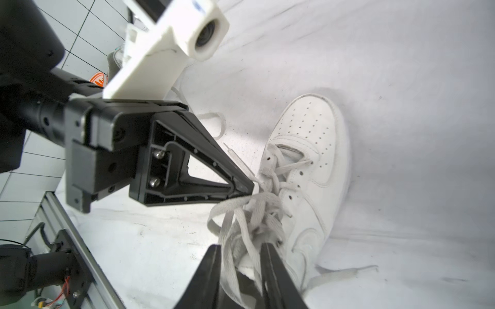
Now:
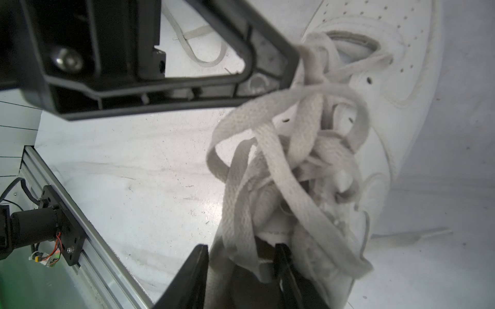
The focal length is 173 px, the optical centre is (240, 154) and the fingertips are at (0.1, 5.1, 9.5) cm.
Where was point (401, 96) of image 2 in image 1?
[322, 180]
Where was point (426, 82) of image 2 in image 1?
[335, 173]
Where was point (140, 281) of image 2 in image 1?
out of view
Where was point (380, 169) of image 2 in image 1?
[313, 225]
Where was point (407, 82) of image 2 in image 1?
[325, 172]
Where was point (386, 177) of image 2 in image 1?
[318, 230]
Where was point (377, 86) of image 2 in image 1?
[306, 176]
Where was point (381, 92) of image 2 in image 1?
[309, 179]
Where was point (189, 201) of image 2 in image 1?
[191, 246]
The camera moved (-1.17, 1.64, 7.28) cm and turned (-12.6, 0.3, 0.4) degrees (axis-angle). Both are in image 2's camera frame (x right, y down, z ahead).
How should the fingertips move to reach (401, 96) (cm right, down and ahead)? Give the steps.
Match in image 1: (322, 180)
Lens distortion: small
With the camera's turn undone = (322, 180) rotated by (12.6, -0.3, -0.4) degrees = (320, 141)
Shift in x = 320 - 401 = -81 px
Pixels from centre = 320 - 240 = 80 px
Depth = (focal length * move right - pixels from centre * move ahead) / shift = (173 * (-1.17) - 80 * 7.28) / (-81) = (-202.41 - 582.4) / (-81) = -784.81 / (-81) = 9.7 cm
Right of the camera: about 9.1 cm
Down from the camera: about -3.1 cm
From the fingertips = (right, down, depth) - fingertips = (9.1, -3.1, 9.7) - (0.1, 5.1, 9.5) = (9.0, -8.2, 0.2) cm
Would closing now pinch that exact spot? no
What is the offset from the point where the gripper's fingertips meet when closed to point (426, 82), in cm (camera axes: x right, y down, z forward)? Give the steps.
Match in image 1: (335, 173)
Lens distortion: small
With the camera's turn undone = (335, 173) rotated by (12.6, -0.3, -0.4) degrees = (334, 134)
Shift in x = 334 - 426 = -92 px
Pixels from centre = 334 - 240 = 94 px
Depth = (focal length * move right - pixels from centre * move ahead) / shift = (173 * (-1.17) - 94 * 7.28) / (-92) = (-202.41 - 684.32) / (-92) = -886.73 / (-92) = 9.6 cm
Right of the camera: about 10.4 cm
Down from the camera: about -3.8 cm
From the fingertips = (right, down, depth) - fingertips = (10.4, -3.8, 9.6) - (0.1, 5.1, 9.5) = (10.3, -8.9, 0.1) cm
Would closing now pinch that exact spot? no
